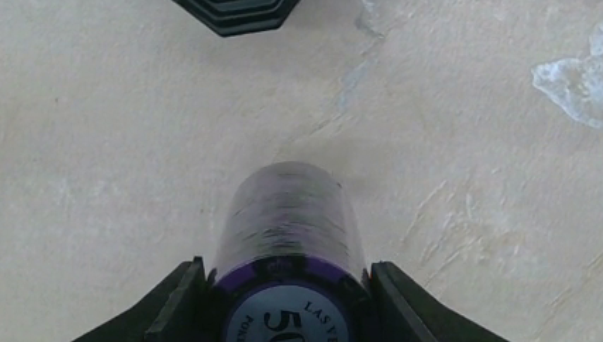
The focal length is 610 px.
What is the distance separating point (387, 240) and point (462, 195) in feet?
0.108

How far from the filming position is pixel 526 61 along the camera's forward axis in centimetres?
21.6

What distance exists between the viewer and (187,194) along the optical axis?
234mm

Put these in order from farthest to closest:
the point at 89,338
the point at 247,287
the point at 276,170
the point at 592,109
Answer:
the point at 592,109, the point at 276,170, the point at 247,287, the point at 89,338

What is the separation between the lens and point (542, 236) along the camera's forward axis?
0.772 feet

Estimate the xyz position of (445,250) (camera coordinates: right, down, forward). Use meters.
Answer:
(0.055, 0.030, 0.238)

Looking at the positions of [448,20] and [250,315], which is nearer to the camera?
[250,315]

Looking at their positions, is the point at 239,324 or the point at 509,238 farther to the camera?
the point at 509,238

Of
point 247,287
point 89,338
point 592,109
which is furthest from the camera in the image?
point 592,109

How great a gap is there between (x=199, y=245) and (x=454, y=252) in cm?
9.8

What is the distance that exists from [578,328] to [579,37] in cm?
11.4

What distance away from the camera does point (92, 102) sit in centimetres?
22.4

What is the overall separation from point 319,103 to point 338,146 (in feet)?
0.057

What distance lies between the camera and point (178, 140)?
0.747 feet

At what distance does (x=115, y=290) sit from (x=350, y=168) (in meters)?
0.105

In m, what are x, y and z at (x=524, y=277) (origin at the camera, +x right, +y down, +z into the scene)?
(0.086, 0.041, 0.240)

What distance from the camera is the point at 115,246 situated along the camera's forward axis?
24.1 centimetres

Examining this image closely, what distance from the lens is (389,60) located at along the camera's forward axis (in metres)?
0.217

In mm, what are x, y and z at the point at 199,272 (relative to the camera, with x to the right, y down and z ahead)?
(-21, 21, 129)

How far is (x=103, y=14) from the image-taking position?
21.4 centimetres

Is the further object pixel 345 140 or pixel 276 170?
pixel 345 140

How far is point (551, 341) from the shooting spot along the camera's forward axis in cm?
24.8

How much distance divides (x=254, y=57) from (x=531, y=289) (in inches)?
5.46
